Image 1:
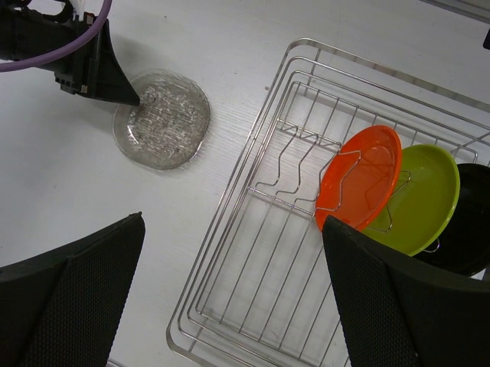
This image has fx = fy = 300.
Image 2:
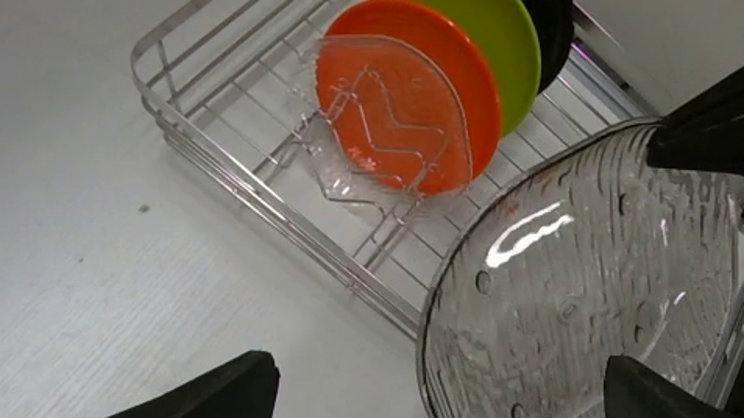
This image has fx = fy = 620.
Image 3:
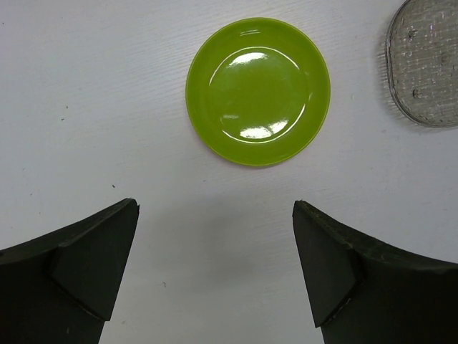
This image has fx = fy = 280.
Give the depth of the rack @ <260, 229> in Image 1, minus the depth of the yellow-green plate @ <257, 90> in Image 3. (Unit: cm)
14 cm
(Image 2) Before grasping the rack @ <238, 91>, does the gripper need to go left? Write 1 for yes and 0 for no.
1
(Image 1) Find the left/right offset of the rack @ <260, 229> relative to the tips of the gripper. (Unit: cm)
right by 3 cm
